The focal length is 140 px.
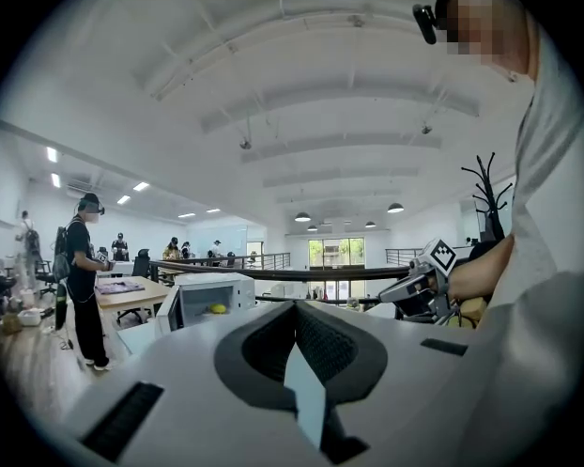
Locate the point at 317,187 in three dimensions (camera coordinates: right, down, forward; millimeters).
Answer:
(926, -1654, 4913)

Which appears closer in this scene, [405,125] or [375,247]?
[405,125]

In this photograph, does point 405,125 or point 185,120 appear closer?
point 185,120

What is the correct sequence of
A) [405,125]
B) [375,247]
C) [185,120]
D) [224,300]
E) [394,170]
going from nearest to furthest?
[224,300] → [185,120] → [405,125] → [394,170] → [375,247]

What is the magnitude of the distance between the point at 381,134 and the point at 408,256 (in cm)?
513.9

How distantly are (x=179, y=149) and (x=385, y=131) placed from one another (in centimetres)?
423.8

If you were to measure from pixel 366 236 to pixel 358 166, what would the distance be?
4029mm

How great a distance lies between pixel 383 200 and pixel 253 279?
6.448 metres

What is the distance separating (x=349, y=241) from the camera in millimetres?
6770

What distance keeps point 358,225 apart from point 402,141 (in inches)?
184.07

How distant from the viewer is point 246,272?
1.127m

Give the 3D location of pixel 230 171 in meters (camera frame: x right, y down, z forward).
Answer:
(-1.565, -1.584, 3.285)

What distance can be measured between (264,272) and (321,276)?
44.6 centimetres

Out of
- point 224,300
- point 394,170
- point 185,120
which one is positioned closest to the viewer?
point 224,300

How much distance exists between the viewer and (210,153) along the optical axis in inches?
101.11

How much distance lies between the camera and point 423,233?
180.45 inches

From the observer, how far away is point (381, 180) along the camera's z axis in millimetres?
4317

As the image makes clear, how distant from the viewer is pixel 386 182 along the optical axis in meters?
4.391

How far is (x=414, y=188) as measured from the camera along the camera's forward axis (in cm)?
443.5

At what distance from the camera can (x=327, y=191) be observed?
5.129m

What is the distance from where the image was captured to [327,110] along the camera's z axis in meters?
2.158

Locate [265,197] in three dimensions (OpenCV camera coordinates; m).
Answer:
(-0.998, -1.336, 5.159)

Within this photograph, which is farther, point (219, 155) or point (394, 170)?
point (394, 170)
